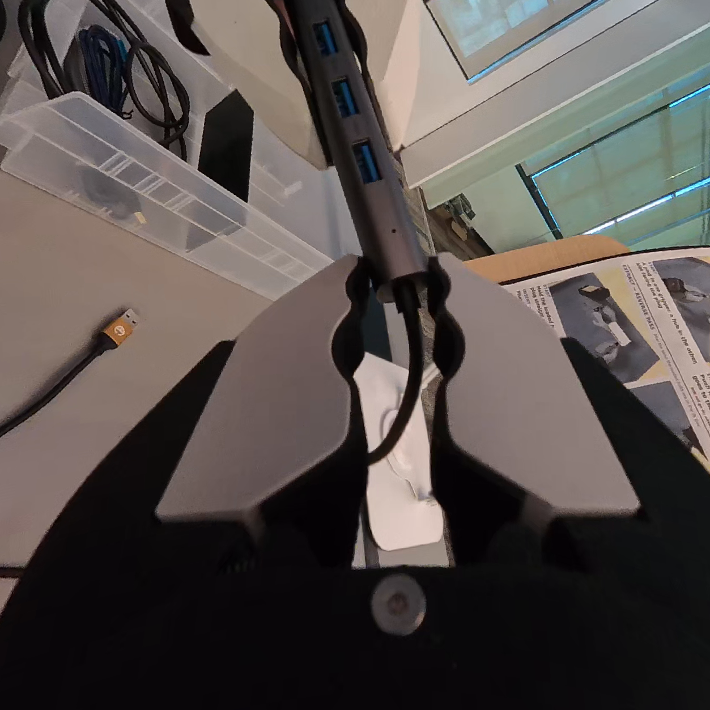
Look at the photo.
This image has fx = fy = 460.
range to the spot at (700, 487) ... 6 centimetres
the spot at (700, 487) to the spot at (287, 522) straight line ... 6 centimetres
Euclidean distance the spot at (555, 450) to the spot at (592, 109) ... 387 centimetres
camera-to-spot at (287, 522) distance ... 7 centimetres
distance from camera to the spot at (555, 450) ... 7 centimetres
